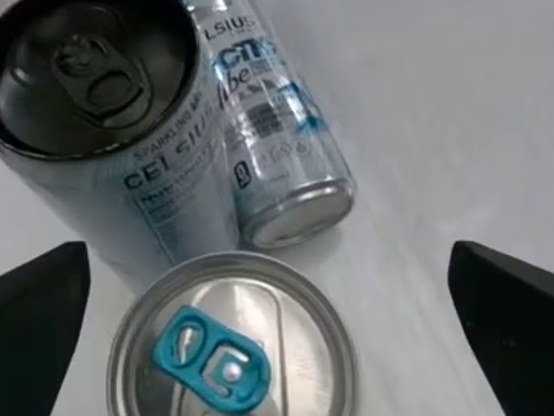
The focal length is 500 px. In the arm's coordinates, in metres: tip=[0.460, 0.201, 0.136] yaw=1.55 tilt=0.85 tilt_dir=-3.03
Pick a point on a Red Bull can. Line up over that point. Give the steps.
Red Bull can: at (232, 361)
Where the gripper would land: (277, 279)
Error right in the picture ≈ -0.010 m
Error up in the picture ≈ -0.018 m
Picture right, in the arm's axes = (cos(yaw), sin(yaw)) = (cos(1.55), sin(1.55)) = (0.021, 1.000)
Picture up, in the arm's axes = (-sin(yaw), cos(yaw)) = (-1.000, 0.021)
Move = error right × picture right + error up × picture up = -0.010 × (0.021, 1.000) + (-0.018) × (-1.000, 0.021) = (0.018, -0.010) m
Target = tip + move = (0.460, 0.201) + (0.018, -0.010) = (0.478, 0.191) m
Distance to move = √(0.018² + (-0.010)²) = 0.021 m
Lined up before moving (within 0.02 m)? 0.021 ≥ 0.02, so no
